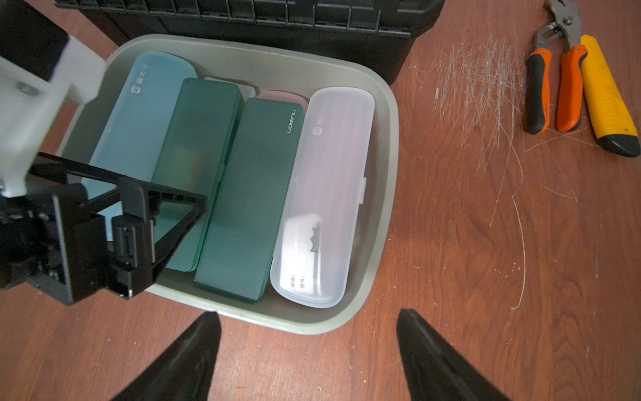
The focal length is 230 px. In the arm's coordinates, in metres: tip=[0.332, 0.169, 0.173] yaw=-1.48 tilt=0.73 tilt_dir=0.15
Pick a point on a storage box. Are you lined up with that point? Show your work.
Storage box: pixel (388, 194)
Going straight down, the gripper lands at: (320, 293)
Gap right in the image ~ 0.063 m
Gap up in the image ~ 0.084 m
Image right, in the arm's axes = (cos(yaw), sin(yaw)) = (cos(-1.48), sin(-1.48)) = (0.091, -0.996)
Image up, in the arm's axes = (-sin(yaw), cos(yaw)) = (0.996, 0.091)
Move = gap right * image right + gap up * image up = 0.063 * (0.091, -0.996) + 0.084 * (0.996, 0.091) = (0.089, -0.055) m
Target = tip + move = (0.332, 0.169) + (0.089, -0.055) = (0.421, 0.114) m
Distance to move = sqrt(0.089**2 + (-0.055)**2) = 0.105 m
Lined up (within 0.02 m)? 0.105 >= 0.02, so no
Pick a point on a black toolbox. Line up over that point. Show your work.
Black toolbox: pixel (242, 17)
Going straight down, the gripper lands at: (320, 293)
Gap right in the image ~ -0.074 m
Gap up in the image ~ 0.238 m
Image right, in the arm's axes = (cos(yaw), sin(yaw)) = (cos(-1.48), sin(-1.48)) = (0.091, -0.996)
Image up, in the arm's axes = (-sin(yaw), cos(yaw)) = (0.996, 0.091)
Move = gap right * image right + gap up * image up = -0.074 * (0.091, -0.996) + 0.238 * (0.996, 0.091) = (0.230, 0.095) m
Target = tip + move = (0.332, 0.169) + (0.230, 0.095) = (0.562, 0.264) m
Distance to move = sqrt(0.230**2 + 0.095**2) = 0.249 m
Lined up already (within 0.02 m)? 0.249 >= 0.02, so no
